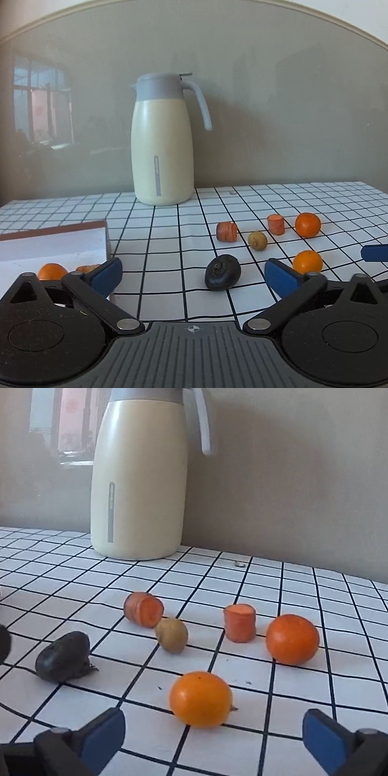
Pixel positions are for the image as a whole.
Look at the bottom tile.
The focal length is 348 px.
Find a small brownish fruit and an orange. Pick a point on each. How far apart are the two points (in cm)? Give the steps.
Small brownish fruit: pixel (172, 634), depth ≈ 26.5 cm
Orange: pixel (201, 697), depth ≈ 19.5 cm
Gap across the image ≈ 4.3 cm
Depth gap = 26.5 - 19.5 = 7.0 cm
Distance = sqrt(gap across the image^2 + depth gap^2) = sqrt(4.3^2 + 7.0^2) = 8.2 cm
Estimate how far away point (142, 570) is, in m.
0.424
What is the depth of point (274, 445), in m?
0.462
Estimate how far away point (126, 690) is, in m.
0.230
